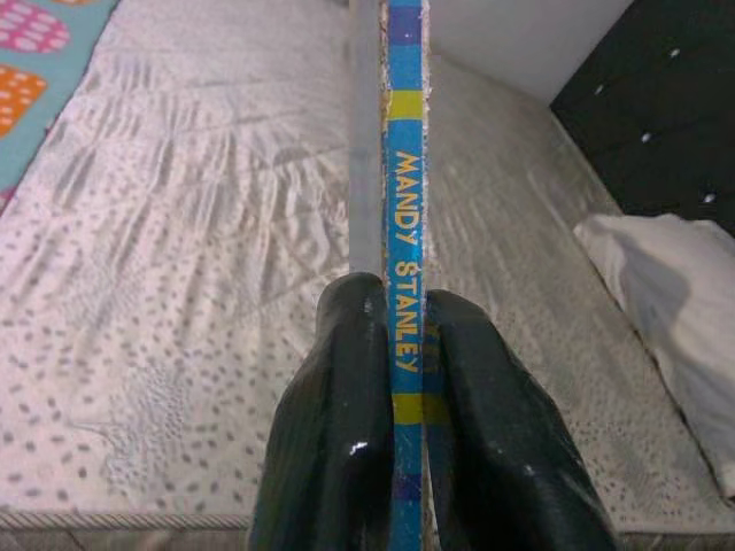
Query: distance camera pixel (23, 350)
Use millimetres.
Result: 376
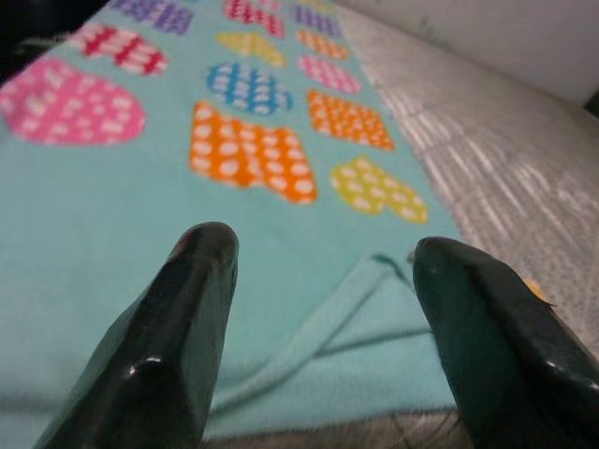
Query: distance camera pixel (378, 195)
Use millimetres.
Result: 457
